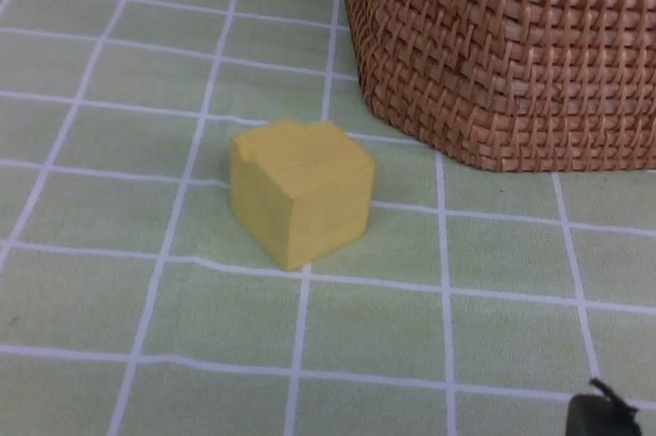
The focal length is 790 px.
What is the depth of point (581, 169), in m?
0.336
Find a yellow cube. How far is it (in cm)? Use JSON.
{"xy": [300, 189], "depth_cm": 24.6}
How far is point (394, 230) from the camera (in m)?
0.296
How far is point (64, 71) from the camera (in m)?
0.333
